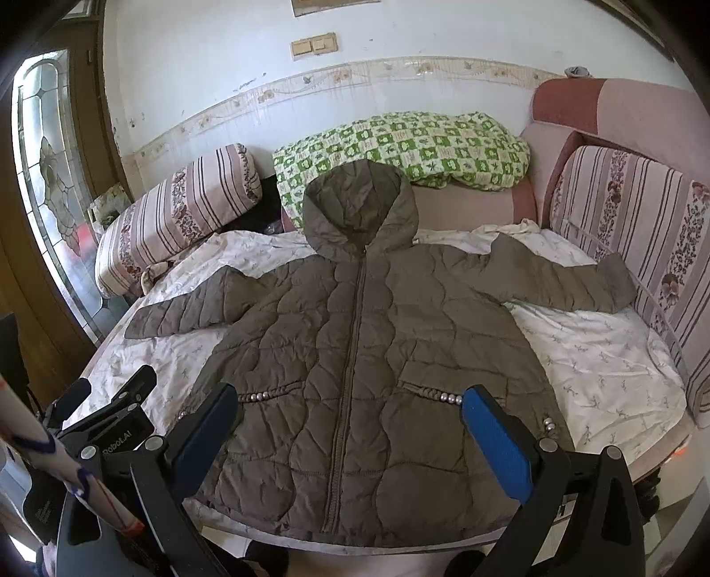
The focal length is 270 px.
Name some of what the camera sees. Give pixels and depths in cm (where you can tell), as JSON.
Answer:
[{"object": "striped cushion", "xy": [635, 222]}, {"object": "olive quilted hooded jacket", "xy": [364, 337], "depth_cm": 42.4}]

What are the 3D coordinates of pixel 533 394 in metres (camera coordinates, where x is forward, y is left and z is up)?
(0.268, -0.223, -0.108)

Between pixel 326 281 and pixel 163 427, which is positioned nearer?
pixel 163 427

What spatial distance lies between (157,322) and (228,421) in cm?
61.7

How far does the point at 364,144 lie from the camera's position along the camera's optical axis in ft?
2.080

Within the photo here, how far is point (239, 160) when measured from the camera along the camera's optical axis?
748 mm

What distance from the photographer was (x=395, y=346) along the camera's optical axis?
0.394 meters

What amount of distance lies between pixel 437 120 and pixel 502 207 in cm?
31.5

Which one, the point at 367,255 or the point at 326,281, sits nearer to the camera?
the point at 326,281

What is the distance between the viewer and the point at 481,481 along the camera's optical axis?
8.23 inches

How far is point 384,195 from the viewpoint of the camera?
61.5 cm

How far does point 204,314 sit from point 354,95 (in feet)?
2.884

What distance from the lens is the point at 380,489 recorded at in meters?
0.228

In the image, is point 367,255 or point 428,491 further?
point 367,255

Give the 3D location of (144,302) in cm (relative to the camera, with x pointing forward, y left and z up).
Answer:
(69.3, 65.7, 1.5)

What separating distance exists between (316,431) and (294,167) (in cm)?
69.6

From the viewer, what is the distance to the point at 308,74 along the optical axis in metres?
0.726

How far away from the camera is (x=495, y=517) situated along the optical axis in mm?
177
